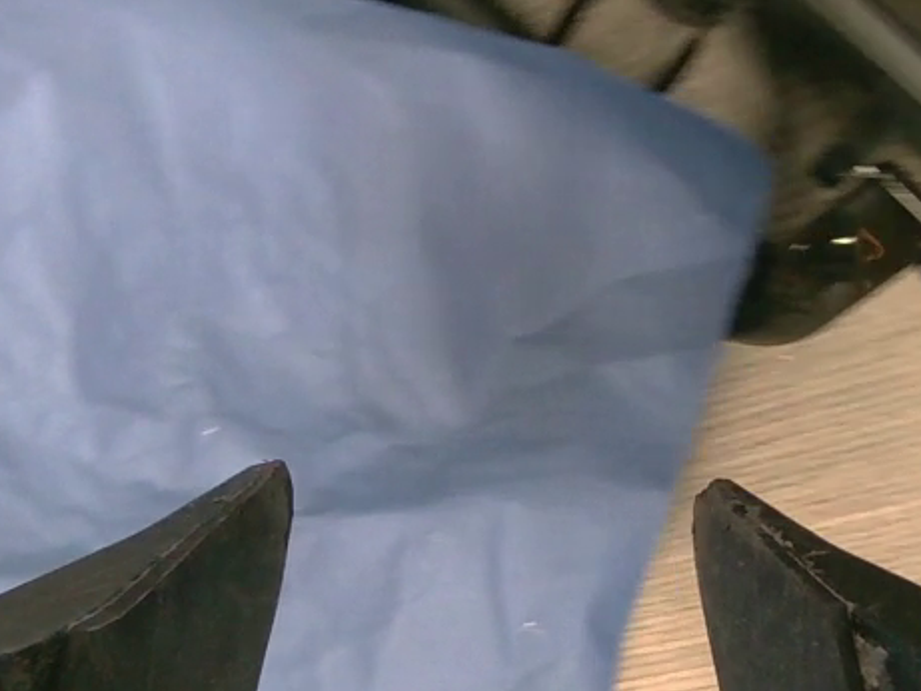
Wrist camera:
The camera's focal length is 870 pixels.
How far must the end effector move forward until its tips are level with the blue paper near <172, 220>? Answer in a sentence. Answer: Ignoring sideways offset, the blue paper near <172, 220> is ahead of the fingertips along the tool axis by 6.3 centimeters.
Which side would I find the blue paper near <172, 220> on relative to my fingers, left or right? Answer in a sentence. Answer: With respect to the fingers, the blue paper near <172, 220> is located on the left.
